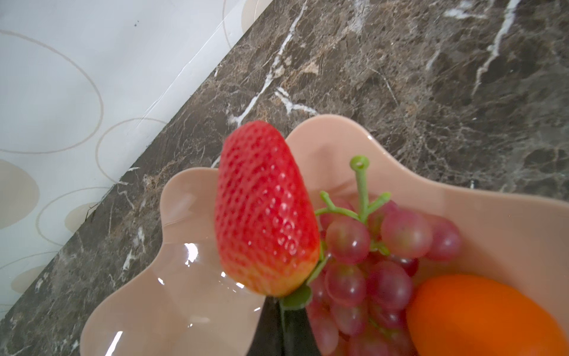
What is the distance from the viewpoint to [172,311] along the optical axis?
13.6 centimetres

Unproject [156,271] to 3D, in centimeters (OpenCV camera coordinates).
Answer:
(-8.5, 6.0, 13.3)

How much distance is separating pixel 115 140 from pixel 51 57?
0.286 ft

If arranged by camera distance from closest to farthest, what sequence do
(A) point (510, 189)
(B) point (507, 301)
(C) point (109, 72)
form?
1. (B) point (507, 301)
2. (A) point (510, 189)
3. (C) point (109, 72)

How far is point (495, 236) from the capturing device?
0.076m

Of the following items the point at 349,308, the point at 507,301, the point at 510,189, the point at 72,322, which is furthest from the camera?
the point at 72,322

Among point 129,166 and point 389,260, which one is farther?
point 129,166

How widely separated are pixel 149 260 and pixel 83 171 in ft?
0.452

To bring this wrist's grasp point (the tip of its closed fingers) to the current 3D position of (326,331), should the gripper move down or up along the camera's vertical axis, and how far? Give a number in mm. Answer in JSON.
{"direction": "down", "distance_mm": 21}

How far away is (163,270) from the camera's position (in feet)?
0.439

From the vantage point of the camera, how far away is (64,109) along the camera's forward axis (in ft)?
0.639

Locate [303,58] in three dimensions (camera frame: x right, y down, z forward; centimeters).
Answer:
(1.9, -10.9, 19.8)

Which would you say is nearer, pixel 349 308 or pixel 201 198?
pixel 349 308

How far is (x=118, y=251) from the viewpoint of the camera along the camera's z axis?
22.1 cm

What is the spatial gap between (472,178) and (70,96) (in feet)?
1.121

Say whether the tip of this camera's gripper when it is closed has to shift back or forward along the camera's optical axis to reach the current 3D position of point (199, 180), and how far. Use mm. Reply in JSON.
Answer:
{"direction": "forward", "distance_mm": 28}

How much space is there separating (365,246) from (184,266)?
12.0 centimetres

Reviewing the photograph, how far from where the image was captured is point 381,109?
15.9cm

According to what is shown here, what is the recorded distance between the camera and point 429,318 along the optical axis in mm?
73

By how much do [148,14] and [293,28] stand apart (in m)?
0.142

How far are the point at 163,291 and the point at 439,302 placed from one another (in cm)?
15.4

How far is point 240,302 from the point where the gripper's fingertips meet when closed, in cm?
6.8

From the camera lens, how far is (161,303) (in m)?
0.134

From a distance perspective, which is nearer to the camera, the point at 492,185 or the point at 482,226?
the point at 482,226

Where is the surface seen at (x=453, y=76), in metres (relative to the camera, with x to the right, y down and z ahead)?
(0.125, -0.068, 0.147)

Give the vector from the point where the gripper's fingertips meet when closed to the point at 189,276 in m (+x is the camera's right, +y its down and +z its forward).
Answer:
(-0.065, 0.015, 0.044)

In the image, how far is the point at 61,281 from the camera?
24.1cm
